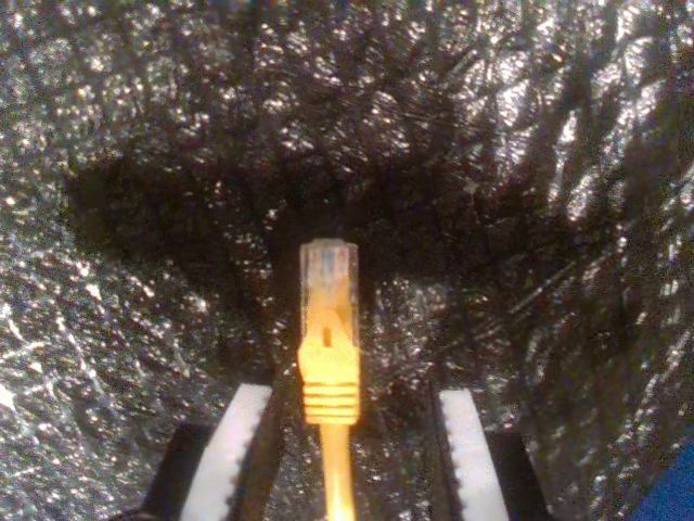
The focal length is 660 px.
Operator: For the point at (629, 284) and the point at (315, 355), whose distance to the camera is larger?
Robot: The point at (629, 284)
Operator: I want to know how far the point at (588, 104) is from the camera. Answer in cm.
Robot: 13.5 cm
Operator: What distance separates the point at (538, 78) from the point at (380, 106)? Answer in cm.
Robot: 3.2 cm
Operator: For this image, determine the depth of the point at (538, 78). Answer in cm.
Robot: 13.1 cm
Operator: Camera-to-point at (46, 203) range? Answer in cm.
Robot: 12.6 cm
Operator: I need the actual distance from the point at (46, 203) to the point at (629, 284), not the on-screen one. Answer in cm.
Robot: 12.7 cm
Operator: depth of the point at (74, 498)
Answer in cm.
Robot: 15.2 cm
